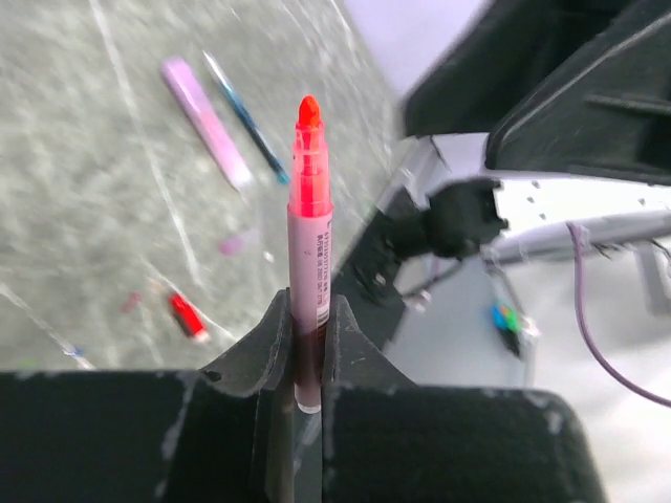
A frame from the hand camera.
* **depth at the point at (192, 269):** 32.8 centimetres
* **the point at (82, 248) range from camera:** 26.9 centimetres
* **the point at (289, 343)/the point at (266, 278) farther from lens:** the point at (266, 278)
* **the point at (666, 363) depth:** 96.0 centimetres
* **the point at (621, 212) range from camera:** 42.7 centimetres
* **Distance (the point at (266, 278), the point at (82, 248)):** 15.8 centimetres
